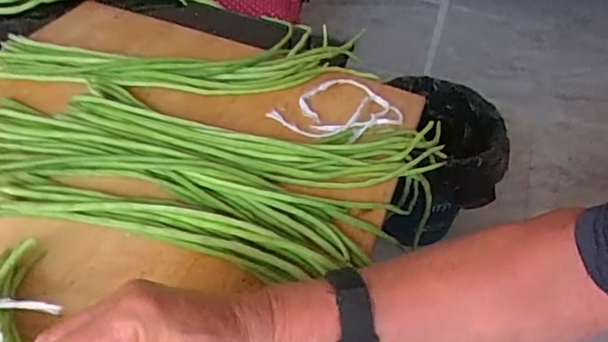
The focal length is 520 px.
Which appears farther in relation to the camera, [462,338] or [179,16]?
[179,16]

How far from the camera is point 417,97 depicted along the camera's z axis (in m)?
0.665

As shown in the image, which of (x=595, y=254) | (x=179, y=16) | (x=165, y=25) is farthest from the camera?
(x=179, y=16)

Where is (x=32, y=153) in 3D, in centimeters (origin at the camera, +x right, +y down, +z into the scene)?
(-25.9, -1.6, 50.9)

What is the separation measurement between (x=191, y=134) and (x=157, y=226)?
4.60 inches

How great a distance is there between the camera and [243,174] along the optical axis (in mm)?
505

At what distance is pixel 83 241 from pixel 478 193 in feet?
2.450

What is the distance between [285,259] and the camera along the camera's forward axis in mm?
435

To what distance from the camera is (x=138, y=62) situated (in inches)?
24.28

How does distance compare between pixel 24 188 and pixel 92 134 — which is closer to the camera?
pixel 24 188

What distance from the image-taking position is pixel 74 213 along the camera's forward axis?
0.460m

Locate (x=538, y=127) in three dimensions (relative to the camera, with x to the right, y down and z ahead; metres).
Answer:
(0.670, -0.124, 1.480)

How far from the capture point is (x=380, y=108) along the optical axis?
634 mm

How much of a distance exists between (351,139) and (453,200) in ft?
1.520

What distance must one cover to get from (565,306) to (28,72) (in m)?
0.595

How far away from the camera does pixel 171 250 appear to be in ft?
1.471

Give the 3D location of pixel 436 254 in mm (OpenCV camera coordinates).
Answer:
(92, 59, 362)

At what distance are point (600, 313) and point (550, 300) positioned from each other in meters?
0.035

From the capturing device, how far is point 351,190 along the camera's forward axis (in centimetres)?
52.3

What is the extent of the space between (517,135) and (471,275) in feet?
3.959

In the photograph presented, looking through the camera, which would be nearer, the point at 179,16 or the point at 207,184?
the point at 207,184

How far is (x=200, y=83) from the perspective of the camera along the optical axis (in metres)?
0.617

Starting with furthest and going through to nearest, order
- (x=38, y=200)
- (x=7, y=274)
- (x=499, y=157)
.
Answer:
(x=499, y=157) → (x=38, y=200) → (x=7, y=274)
